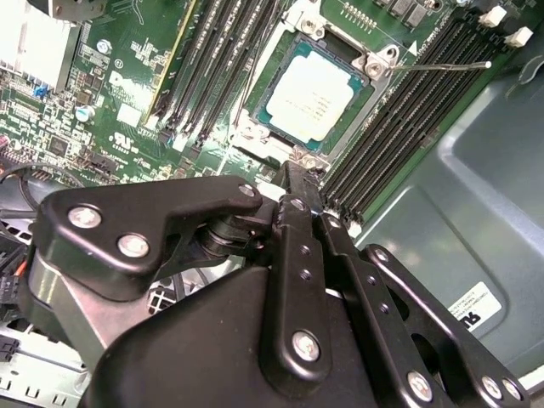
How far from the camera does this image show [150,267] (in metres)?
0.066

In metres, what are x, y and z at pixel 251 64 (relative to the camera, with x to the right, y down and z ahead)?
(-0.012, -0.083, 0.201)

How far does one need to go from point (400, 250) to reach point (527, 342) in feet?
0.307

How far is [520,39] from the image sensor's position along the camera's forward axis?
0.580ft

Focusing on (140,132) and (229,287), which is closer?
(229,287)

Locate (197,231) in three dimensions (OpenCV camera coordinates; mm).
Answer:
(-23, 9, 108)

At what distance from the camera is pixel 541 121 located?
0.167 meters

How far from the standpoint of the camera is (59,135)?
22.5cm

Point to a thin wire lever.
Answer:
(459,67)

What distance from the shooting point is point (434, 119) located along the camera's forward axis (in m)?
0.216

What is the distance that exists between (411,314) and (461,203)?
109mm

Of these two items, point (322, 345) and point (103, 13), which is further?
point (103, 13)

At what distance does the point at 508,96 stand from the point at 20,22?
27.9 centimetres

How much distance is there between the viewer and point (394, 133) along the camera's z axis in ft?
0.721

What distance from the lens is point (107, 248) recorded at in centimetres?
6.4

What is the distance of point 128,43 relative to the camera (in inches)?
7.74

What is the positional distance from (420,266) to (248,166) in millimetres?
127

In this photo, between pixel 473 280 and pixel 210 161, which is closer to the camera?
pixel 473 280

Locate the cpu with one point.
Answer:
(311, 89)
